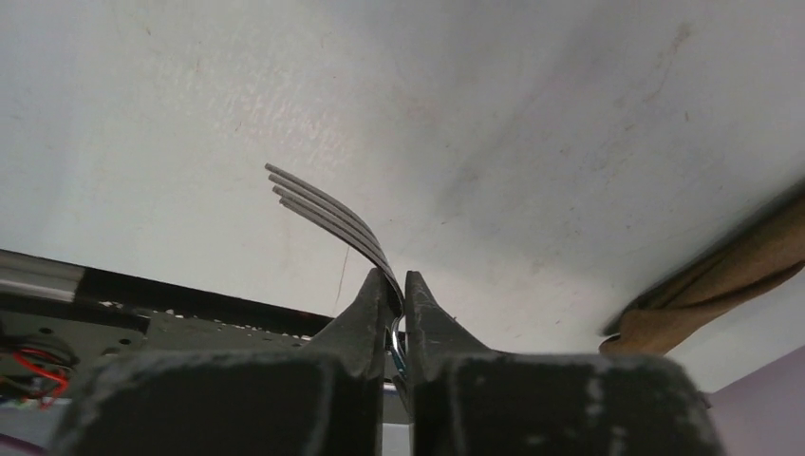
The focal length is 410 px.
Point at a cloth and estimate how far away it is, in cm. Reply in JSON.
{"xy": [758, 260], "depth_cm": 32.1}
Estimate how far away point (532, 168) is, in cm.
24.5
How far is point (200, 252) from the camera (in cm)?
23.7
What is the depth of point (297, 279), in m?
0.270
